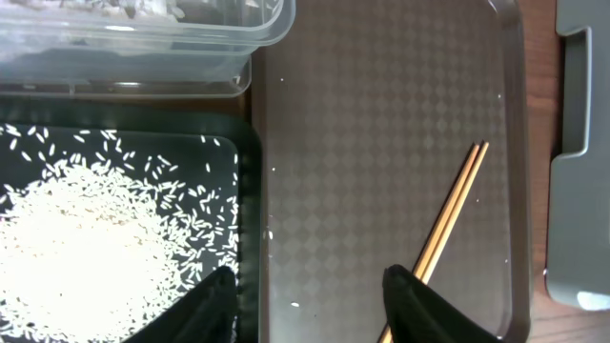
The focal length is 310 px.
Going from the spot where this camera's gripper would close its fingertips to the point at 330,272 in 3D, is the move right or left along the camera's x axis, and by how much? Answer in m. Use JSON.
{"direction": "right", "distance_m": 0.021}

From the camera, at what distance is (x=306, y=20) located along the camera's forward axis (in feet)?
0.872

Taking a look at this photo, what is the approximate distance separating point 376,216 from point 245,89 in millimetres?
160

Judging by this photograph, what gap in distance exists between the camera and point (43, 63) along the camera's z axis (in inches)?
7.07

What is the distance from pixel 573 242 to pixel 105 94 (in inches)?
18.58

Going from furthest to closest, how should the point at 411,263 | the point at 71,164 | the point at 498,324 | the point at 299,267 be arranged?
the point at 498,324 → the point at 411,263 → the point at 299,267 → the point at 71,164

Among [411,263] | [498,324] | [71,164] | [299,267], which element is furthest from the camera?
[498,324]

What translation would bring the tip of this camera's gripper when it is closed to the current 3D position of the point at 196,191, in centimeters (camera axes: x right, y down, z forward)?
(-8.1, -2.0, 13.5)

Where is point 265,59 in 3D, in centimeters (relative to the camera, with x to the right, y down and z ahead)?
(-3.4, -9.2, 25.2)

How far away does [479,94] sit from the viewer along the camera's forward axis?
0.333 m

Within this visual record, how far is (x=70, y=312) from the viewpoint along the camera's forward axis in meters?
0.201

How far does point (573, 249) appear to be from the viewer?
13.36 inches

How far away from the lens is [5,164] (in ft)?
0.628

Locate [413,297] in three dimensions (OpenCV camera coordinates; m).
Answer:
(0.024, 0.028, 0.070)

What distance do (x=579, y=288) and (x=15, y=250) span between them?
0.501m

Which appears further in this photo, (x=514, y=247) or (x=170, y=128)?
(x=514, y=247)

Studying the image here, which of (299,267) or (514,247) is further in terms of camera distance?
(514,247)

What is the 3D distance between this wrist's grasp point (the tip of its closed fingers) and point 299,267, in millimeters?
168

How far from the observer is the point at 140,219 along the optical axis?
21.7cm

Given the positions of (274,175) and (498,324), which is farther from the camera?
(498,324)

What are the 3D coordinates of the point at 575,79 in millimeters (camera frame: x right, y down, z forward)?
(319, -110, 364)

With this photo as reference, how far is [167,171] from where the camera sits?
0.224 m

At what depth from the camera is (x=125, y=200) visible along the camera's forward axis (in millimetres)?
214

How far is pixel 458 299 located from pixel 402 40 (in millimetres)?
266

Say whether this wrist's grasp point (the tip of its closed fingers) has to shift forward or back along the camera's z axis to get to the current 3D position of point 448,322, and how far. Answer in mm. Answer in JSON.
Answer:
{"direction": "back", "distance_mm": 36}

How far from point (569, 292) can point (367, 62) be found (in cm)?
33.8

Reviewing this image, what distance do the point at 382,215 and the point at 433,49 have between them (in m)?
0.177
